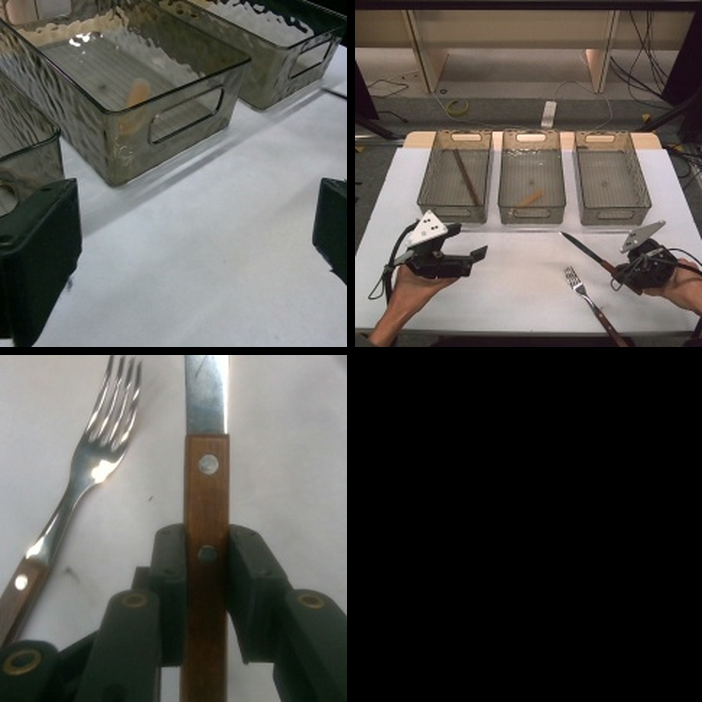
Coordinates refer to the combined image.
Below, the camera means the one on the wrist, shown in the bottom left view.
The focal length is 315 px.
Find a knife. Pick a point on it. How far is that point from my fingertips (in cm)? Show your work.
Where the fingertips would meet: at (202, 552), depth ≈ 11.2 cm
Knife: at (204, 449), depth ≈ 9.0 cm
Ahead = object depth - fingertip depth = 9.0 - 11.2 = -2.2 cm
Right of the fingertips ≈ -0.1 cm
Down from the fingertips ≈ -3.1 cm
Distance = √(ahead² + right² + down²) = √((-2.2)² + (-0.1)² + (-3.1)²) = 3.8 cm
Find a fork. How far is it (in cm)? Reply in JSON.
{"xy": [90, 464], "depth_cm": 15.7}
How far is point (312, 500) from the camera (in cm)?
14.9
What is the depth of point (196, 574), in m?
0.089
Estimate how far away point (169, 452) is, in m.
0.157
